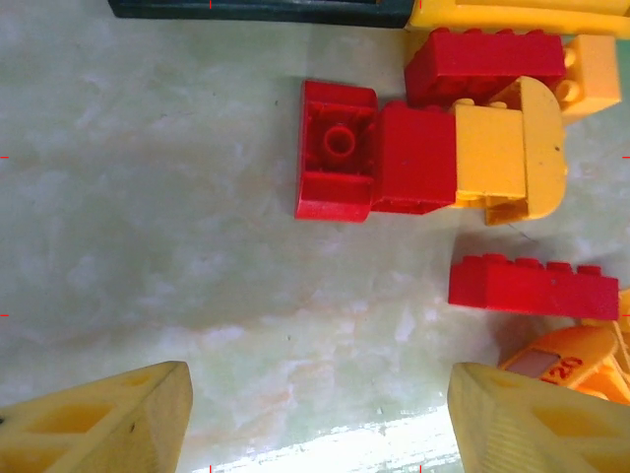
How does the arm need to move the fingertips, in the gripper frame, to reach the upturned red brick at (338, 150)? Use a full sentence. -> Measured from the fingertips in the gripper frame, the upturned red brick at (338, 150) lies 0.3 inches to the right, 0.9 inches up and 3.7 inches forward.
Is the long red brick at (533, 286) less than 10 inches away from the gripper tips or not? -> yes
